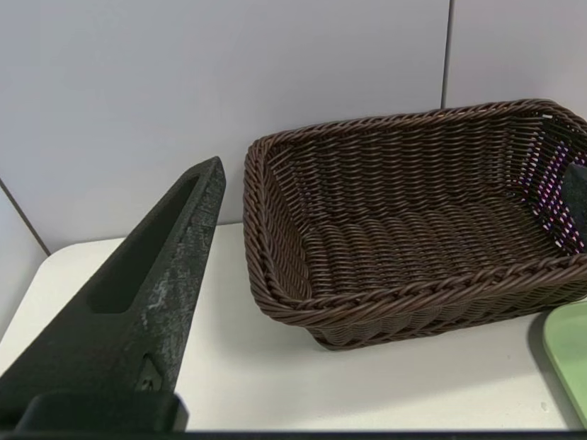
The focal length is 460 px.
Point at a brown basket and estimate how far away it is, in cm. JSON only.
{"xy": [412, 242], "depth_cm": 42.8}
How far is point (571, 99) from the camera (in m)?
0.442
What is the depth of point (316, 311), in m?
0.271
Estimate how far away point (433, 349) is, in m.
0.351
